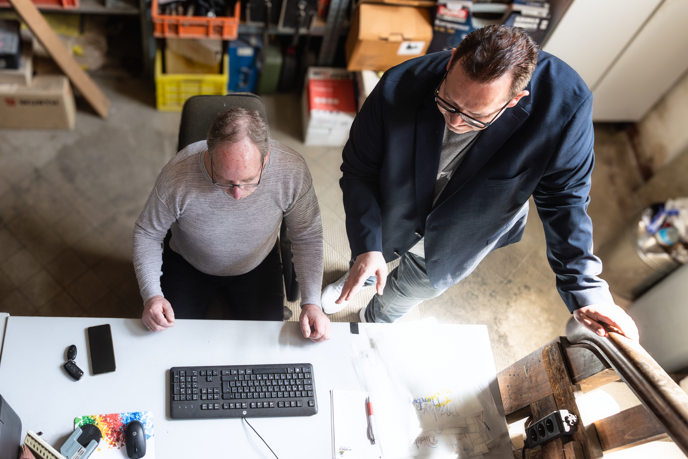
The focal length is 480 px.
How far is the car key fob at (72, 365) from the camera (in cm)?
128.2
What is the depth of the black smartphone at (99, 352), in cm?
133.2
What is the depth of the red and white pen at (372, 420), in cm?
136.4
